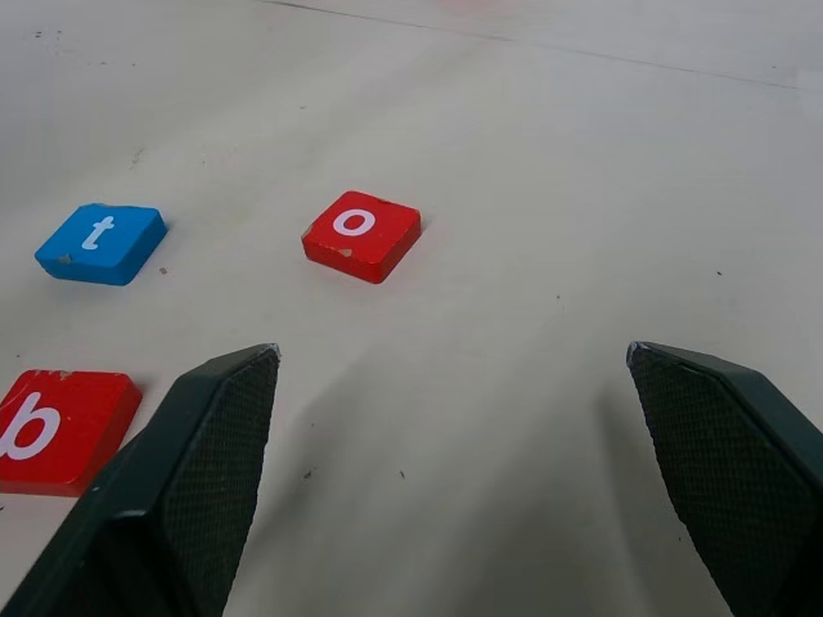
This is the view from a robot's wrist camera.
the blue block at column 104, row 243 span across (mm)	34
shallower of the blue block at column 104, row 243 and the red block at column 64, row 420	red block
